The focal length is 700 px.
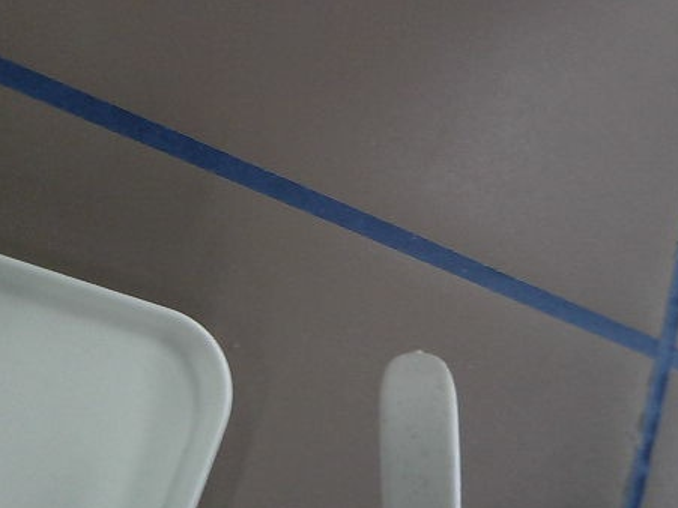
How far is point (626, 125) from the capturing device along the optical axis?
34.8cm

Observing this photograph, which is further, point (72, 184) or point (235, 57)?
point (235, 57)

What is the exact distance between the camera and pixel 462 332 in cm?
30.5

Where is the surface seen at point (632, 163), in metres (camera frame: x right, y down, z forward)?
(0.148, -0.046, 0.345)

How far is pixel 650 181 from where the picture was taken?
0.347 m

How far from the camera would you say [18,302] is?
25.5cm

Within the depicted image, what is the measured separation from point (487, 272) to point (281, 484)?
125 mm

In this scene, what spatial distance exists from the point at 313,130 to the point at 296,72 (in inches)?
1.03

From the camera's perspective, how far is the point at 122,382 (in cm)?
26.1

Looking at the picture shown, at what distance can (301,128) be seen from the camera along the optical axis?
0.975 ft

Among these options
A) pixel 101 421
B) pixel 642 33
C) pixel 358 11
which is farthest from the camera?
pixel 642 33

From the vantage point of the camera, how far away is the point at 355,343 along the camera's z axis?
29.0 centimetres

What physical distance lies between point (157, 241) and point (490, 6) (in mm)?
195

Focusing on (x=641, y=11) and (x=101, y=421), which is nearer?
(x=101, y=421)

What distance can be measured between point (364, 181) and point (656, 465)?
0.624ft

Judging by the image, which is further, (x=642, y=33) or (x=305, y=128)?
(x=642, y=33)

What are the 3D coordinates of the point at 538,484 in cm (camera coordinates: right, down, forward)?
(8.7, 10.0, 30.5)

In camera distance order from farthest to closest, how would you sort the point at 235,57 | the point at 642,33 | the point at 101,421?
the point at 642,33, the point at 235,57, the point at 101,421

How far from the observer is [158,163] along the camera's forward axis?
0.911 ft

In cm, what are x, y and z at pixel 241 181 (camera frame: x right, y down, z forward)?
(-4.0, -3.0, 28.6)

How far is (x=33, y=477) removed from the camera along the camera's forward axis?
0.249 m

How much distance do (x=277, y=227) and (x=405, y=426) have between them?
146mm

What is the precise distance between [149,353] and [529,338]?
0.537ft
